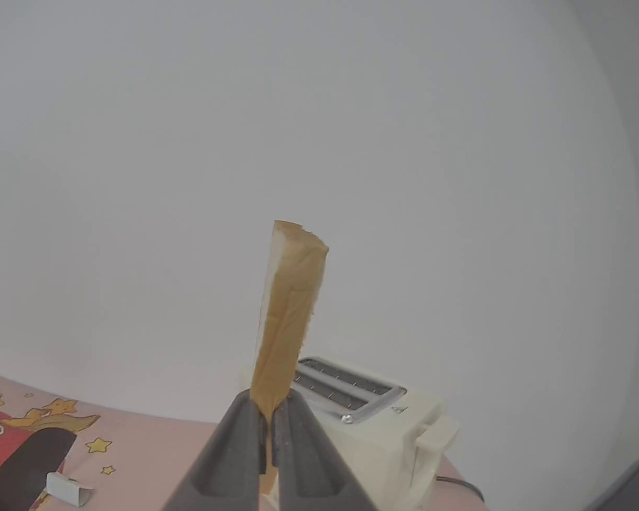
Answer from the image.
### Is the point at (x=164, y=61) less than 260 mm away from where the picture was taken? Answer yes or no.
no

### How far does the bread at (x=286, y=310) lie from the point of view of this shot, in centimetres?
approximately 6.6 cm

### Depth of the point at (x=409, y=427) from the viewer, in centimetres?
approximately 19.3 cm

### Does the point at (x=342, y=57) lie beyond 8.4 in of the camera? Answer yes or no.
yes

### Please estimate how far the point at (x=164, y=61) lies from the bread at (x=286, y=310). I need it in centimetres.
approximately 59.7 cm

